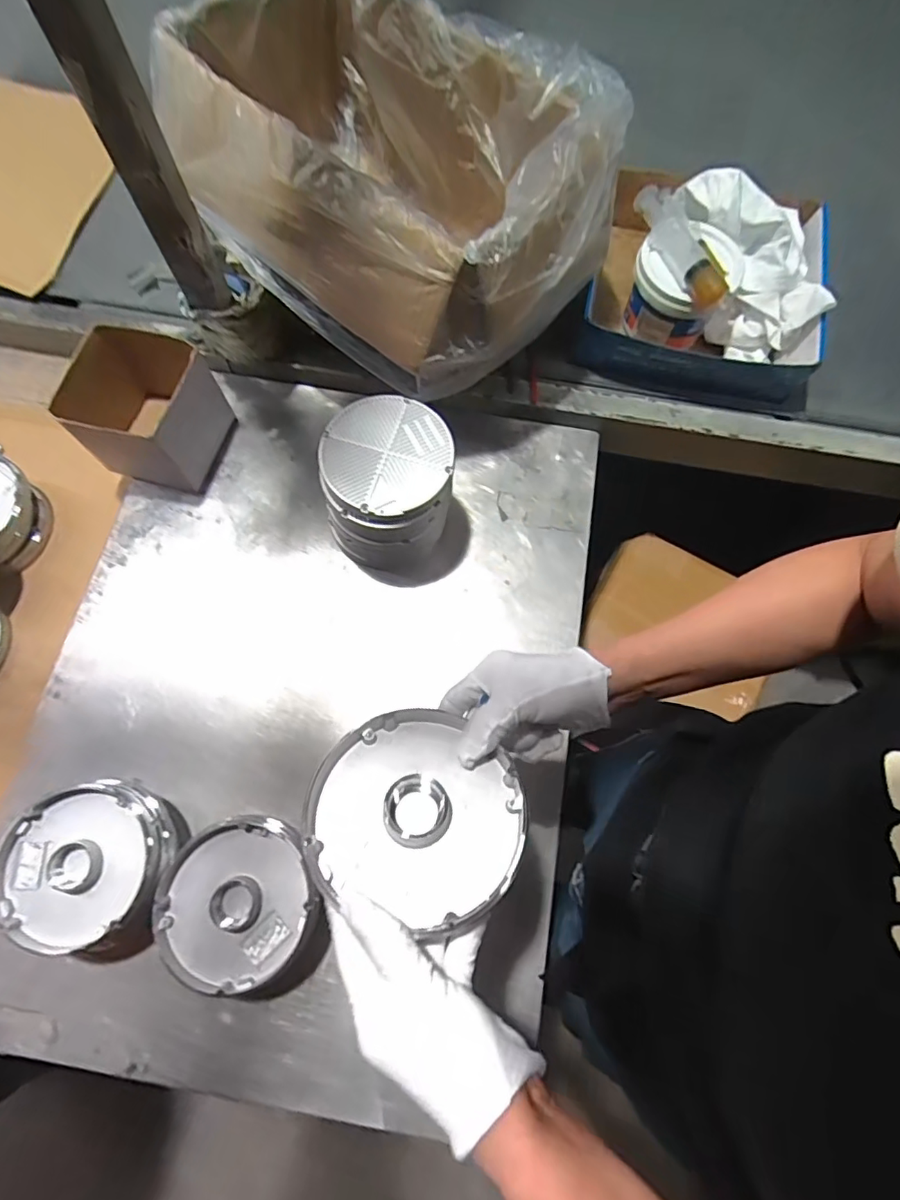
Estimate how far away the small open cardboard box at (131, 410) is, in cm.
67.3
